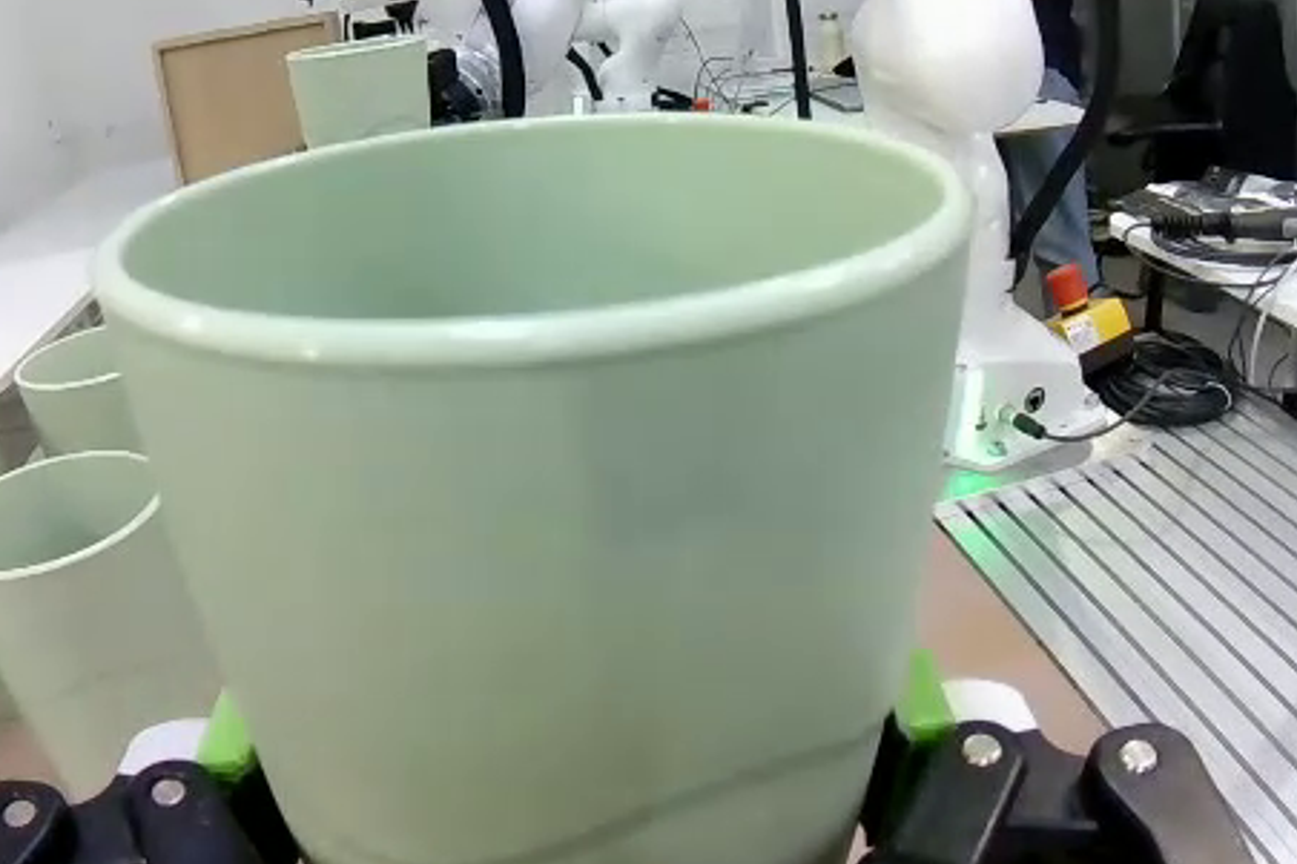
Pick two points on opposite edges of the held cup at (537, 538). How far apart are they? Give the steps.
Actual size ≈ 6.3 cm
Endpoints: (176, 546), (927, 530)
Size in pixels = √((927 - 176)² + (546 - 530)²) = 751 px
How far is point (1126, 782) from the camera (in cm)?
8.2
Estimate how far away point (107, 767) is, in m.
0.332
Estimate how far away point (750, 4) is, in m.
3.100
